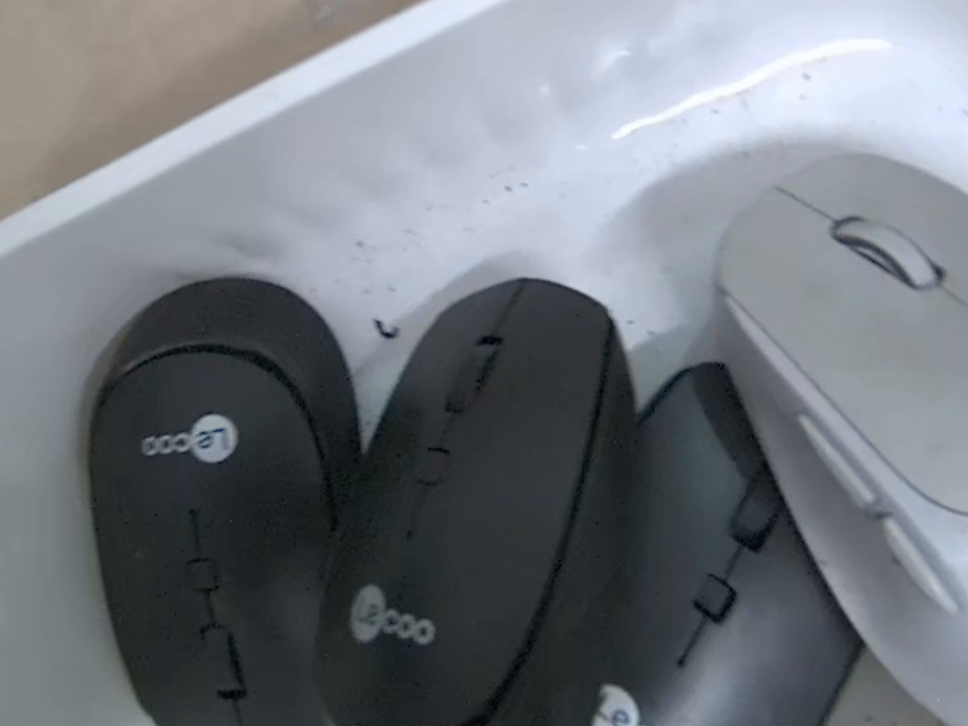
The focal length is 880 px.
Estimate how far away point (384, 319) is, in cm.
20.3
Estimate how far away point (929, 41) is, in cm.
18.3
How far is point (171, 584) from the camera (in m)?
0.179
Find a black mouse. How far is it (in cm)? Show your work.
Location: (484, 521)
Opposite edges: (338, 531), (609, 584)
Apparent size = √((609 − 338)² + (584 − 531)²) = 276 px
True size ≈ 5.2 cm
Depth = focal length × true size / apparent size = 880 × 5.2 / 276 = 16.6 cm
